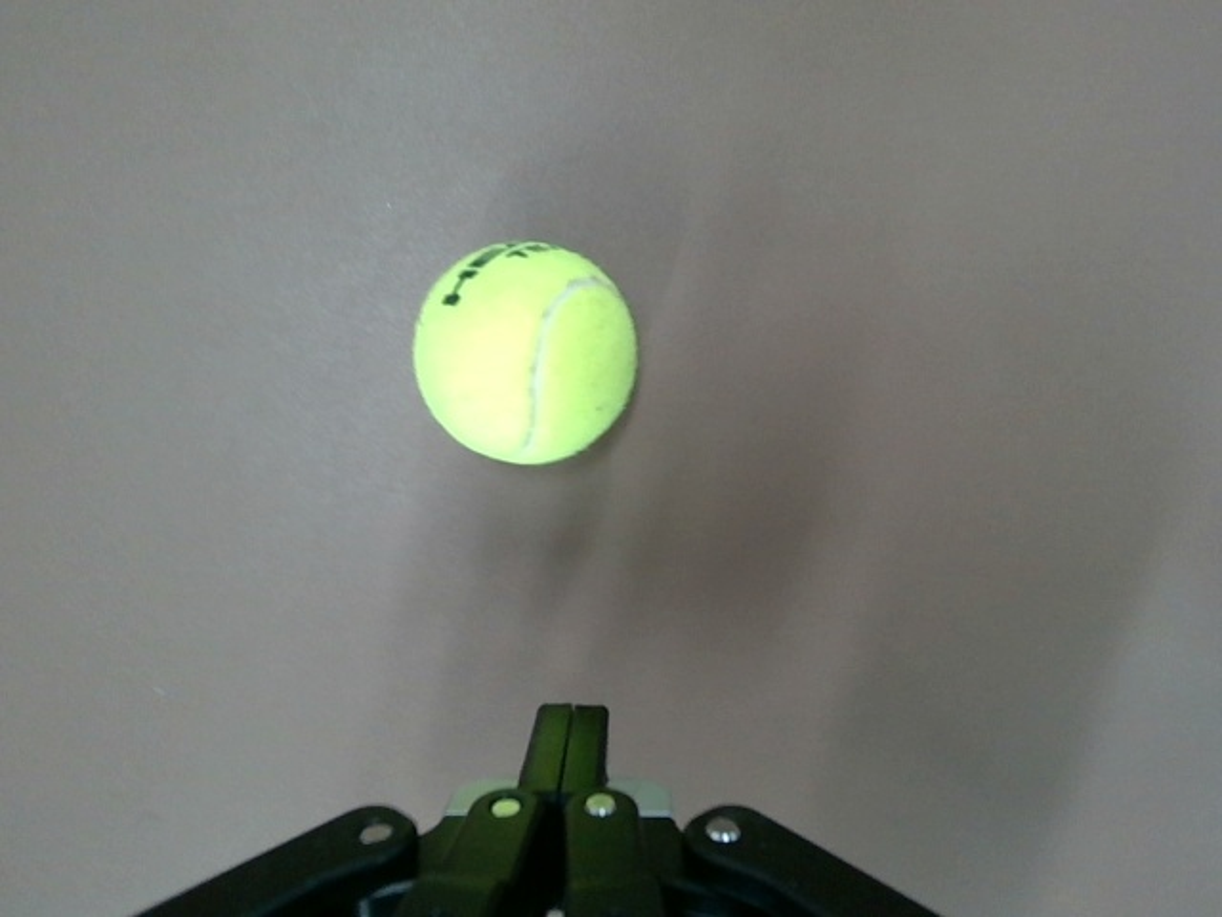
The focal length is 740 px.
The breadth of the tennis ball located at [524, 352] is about 2.5 in.
